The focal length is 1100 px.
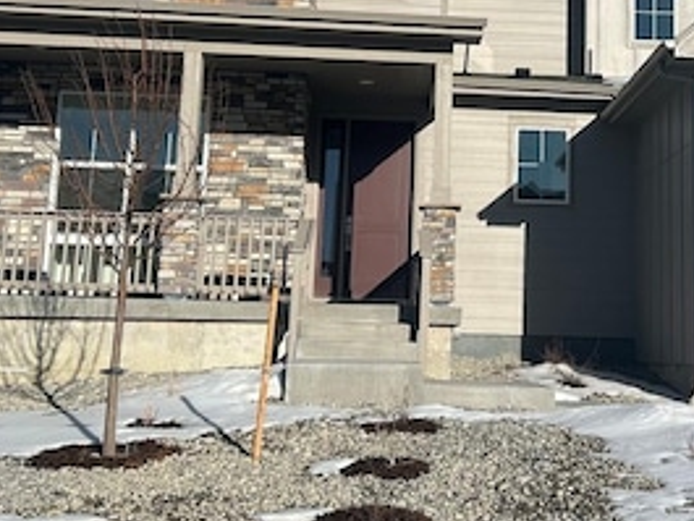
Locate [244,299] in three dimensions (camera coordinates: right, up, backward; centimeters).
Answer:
(-103, -38, -1180)

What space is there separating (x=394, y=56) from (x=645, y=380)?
15.7 feet

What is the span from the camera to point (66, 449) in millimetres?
8424

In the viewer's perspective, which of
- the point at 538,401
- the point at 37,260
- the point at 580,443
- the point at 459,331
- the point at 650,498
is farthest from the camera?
the point at 459,331

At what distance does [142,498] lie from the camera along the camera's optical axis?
278 inches

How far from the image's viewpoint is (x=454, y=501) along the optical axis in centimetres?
684

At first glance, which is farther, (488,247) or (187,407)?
(488,247)

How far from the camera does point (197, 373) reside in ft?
37.9

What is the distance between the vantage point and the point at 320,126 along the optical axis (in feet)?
48.0

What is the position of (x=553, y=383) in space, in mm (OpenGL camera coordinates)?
(2188, -1291, -11625)

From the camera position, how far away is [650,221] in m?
13.2

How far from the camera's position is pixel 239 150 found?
13115 mm

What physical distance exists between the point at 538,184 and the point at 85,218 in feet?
20.3

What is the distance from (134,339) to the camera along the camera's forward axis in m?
11.7

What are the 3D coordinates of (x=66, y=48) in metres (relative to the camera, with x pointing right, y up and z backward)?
(-3.03, 2.34, -12.29)

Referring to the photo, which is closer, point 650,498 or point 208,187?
point 650,498

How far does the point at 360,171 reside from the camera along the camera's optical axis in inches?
582

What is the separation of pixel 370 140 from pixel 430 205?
3.67 metres

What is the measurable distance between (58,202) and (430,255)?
4.58 meters

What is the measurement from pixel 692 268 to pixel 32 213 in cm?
675

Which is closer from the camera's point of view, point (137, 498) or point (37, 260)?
point (137, 498)

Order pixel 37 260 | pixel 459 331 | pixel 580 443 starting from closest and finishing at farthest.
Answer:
pixel 580 443, pixel 37 260, pixel 459 331

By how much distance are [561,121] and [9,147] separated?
22.9 ft
